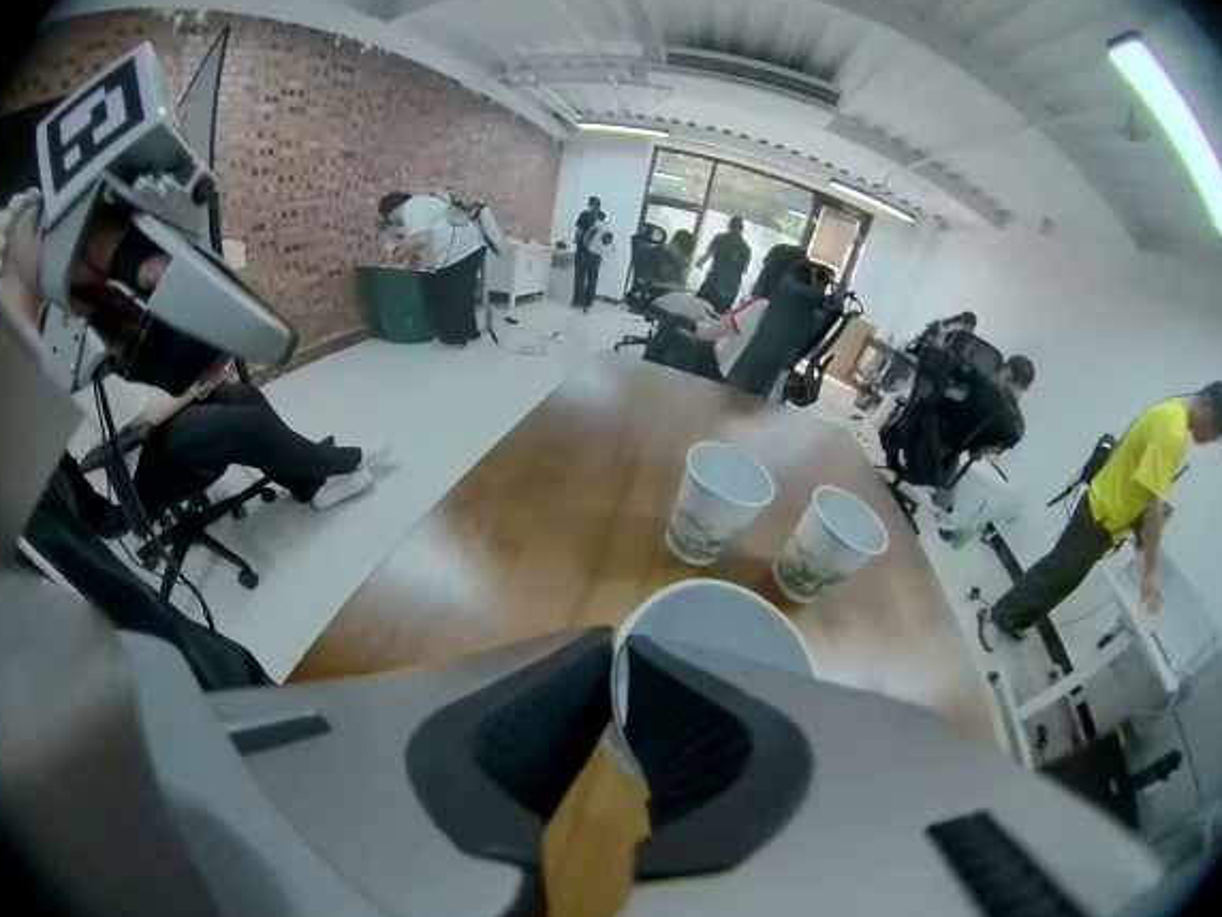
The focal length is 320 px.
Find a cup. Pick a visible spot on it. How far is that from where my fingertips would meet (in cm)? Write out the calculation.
Where the fingertips would meet: at (595, 613), depth: about 10.7 cm
Cup: at (706, 524), depth: about 24.3 cm
Forward = object depth - fingertip depth = 24.3 - 10.7 = 13.6 cm
Right of the fingertips: about 7.7 cm
Down from the fingertips: about -0.4 cm
Distance = sqrt(forward^2 + right^2 + down^2) = sqrt(13.6^2 + 7.7^2 + (-0.4)^2) = 15.6 cm
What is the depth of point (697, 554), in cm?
26.9
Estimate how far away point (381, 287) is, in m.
2.076
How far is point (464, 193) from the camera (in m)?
2.698
